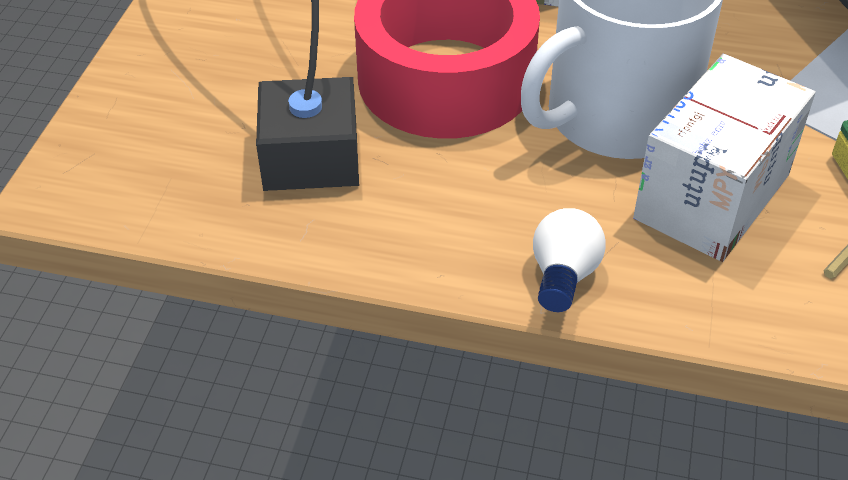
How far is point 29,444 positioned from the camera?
1483 millimetres

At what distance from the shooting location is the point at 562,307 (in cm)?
54.8

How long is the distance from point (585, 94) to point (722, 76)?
0.072 m

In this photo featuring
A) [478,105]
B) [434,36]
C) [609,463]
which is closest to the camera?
[478,105]

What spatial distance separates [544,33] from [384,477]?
85.7cm

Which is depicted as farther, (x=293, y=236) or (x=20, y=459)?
(x=20, y=459)

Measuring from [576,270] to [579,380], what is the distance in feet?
3.341

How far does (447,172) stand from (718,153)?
152mm

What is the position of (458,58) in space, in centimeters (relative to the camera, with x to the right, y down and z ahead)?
(1.9, -9.9, 62.4)

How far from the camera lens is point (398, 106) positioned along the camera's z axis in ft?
2.111

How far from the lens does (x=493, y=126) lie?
0.654 meters

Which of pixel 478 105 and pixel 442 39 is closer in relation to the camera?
pixel 478 105

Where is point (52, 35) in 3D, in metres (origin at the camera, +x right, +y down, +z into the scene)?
(-0.669, -0.368, 2.062)

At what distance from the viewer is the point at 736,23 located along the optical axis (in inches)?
28.42

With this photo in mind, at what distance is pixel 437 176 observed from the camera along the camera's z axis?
63.0 cm

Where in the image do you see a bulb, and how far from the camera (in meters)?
[566, 254], 0.552 meters

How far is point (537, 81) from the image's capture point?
59.0 cm

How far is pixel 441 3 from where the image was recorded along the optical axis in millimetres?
692
